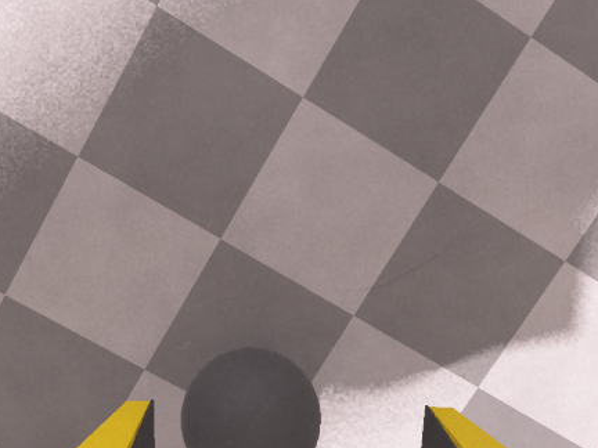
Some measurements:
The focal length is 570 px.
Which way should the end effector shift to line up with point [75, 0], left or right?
left
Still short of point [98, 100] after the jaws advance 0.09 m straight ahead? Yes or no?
no
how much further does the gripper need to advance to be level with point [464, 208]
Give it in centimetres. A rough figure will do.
approximately 4 cm
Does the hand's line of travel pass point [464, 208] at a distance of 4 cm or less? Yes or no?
no
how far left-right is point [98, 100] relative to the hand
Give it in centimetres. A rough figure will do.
left by 5 cm
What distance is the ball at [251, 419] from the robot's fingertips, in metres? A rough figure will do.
approximately 0.01 m
